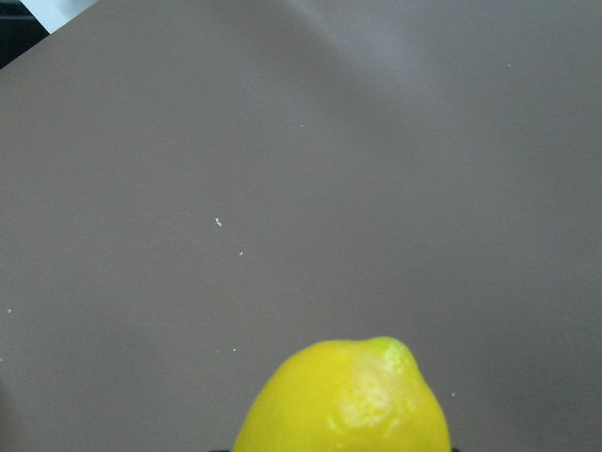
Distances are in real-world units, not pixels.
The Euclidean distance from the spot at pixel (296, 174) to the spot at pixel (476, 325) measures 17 centimetres.
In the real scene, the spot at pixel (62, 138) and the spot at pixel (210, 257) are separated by 14 centimetres, point to point.
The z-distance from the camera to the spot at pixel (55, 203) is 32 centimetres.
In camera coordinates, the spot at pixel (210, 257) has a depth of 31 centimetres.
